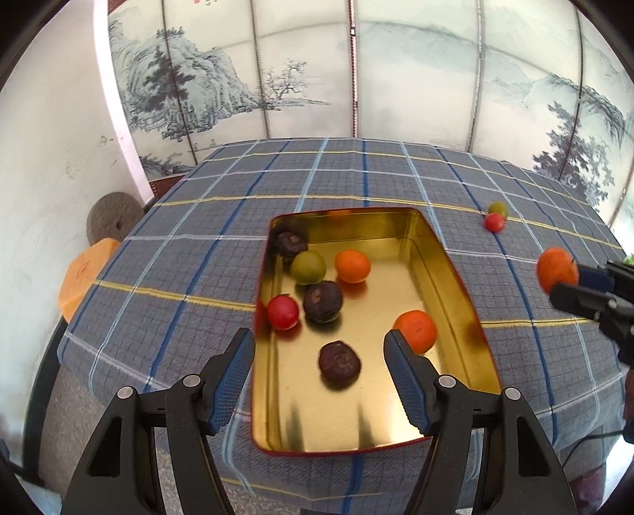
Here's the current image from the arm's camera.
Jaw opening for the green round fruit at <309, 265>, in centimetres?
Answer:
3.6
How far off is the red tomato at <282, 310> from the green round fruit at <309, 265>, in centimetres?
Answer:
5.5
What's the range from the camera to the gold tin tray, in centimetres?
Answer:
17.1
